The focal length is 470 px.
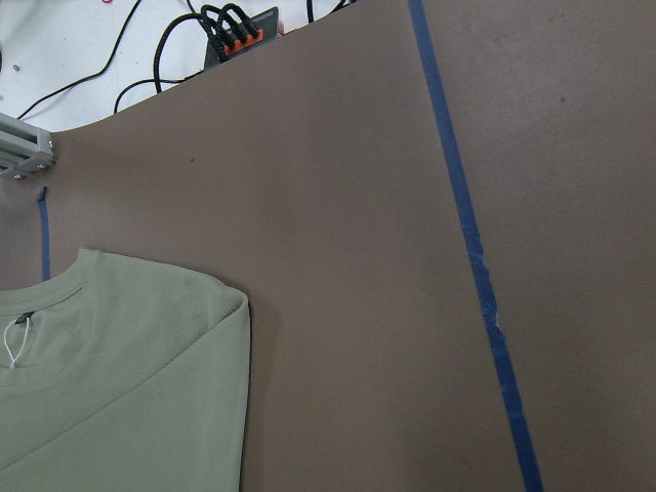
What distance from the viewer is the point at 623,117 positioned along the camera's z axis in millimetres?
294

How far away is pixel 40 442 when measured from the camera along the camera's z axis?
43.4 centimetres

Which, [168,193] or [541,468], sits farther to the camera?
[168,193]

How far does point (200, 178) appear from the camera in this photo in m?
0.414

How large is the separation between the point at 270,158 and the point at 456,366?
0.216 metres

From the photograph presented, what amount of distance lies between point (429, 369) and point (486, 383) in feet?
0.118

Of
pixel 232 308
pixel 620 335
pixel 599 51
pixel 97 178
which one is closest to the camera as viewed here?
pixel 620 335

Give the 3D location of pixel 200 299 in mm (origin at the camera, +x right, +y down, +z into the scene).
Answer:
(-106, 45, 389)

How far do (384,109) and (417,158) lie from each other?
0.048 meters

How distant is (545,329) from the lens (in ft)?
0.958

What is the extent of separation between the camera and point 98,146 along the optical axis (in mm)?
466

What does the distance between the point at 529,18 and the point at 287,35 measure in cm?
19.1

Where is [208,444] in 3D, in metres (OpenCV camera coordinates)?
(-0.092, 0.153, 0.361)

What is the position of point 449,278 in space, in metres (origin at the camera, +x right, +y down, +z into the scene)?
(0.081, 0.023, 0.320)

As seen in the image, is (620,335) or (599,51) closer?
(620,335)

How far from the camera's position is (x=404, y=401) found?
0.318 metres

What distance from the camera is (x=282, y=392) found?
352mm

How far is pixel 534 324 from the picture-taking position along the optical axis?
29.5cm

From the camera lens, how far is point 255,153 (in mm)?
396

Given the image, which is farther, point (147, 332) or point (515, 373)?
point (147, 332)

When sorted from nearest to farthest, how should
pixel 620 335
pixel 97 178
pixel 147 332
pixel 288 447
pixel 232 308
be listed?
pixel 620 335 → pixel 288 447 → pixel 232 308 → pixel 147 332 → pixel 97 178

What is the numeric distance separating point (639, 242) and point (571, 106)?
3.79 inches

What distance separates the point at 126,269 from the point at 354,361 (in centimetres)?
22.7
